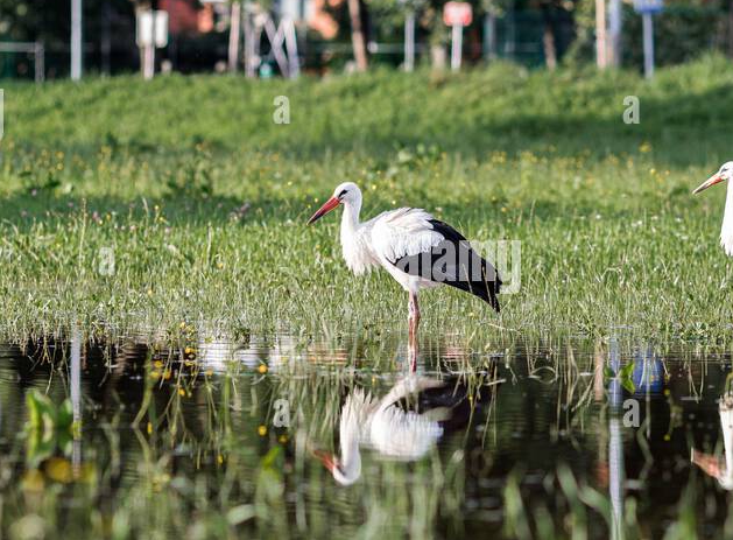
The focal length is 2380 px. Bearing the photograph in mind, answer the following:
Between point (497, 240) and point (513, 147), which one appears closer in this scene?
point (497, 240)

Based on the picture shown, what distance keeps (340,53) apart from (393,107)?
27.5 meters

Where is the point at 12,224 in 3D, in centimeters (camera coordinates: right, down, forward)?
(-273, -35, 1854)

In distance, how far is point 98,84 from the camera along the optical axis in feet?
114

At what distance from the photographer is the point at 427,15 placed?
43.7 metres

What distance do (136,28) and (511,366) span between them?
55059 millimetres

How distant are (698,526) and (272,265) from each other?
28.9 feet

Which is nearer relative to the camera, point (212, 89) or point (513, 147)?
point (513, 147)

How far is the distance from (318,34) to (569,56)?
104ft

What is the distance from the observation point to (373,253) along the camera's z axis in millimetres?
14029

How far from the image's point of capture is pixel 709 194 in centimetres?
2271

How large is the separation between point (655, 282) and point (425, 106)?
17494 mm

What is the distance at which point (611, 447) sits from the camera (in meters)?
9.53

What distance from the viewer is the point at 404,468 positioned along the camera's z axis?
899 cm

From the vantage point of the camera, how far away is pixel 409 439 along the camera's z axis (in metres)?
9.76

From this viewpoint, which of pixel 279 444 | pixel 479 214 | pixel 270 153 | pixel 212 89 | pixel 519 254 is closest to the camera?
pixel 279 444

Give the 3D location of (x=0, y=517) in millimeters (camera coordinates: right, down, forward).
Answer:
(-1208, 816, 7909)

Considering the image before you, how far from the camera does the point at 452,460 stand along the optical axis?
30.0 ft

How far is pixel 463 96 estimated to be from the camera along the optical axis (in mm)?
32902

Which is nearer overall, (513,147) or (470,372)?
(470,372)

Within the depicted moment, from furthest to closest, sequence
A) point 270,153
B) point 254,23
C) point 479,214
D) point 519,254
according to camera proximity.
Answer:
1. point 254,23
2. point 270,153
3. point 479,214
4. point 519,254

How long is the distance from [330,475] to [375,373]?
327cm

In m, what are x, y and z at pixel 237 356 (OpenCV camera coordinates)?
(-0.68, 0.46, 12.64)
